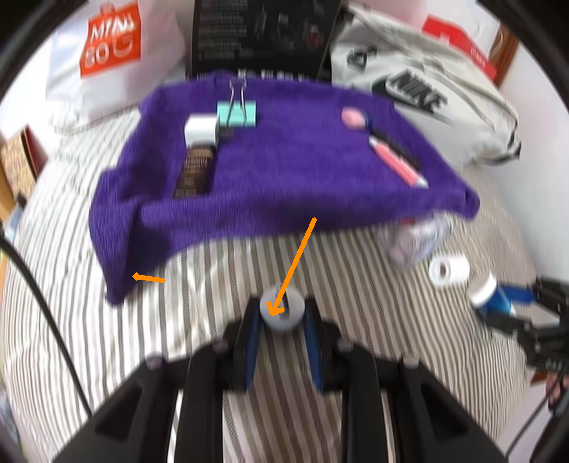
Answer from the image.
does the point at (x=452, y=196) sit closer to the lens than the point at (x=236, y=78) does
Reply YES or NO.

YES

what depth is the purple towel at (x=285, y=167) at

0.182 m

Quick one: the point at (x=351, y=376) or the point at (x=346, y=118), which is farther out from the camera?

The point at (x=346, y=118)

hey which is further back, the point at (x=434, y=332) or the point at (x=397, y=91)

The point at (x=397, y=91)

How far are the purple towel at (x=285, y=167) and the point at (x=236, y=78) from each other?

0.155 m

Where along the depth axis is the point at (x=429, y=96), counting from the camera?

0.219 m

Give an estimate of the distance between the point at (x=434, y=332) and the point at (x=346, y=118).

0.260 m

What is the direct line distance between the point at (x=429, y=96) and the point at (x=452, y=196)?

0.194 m

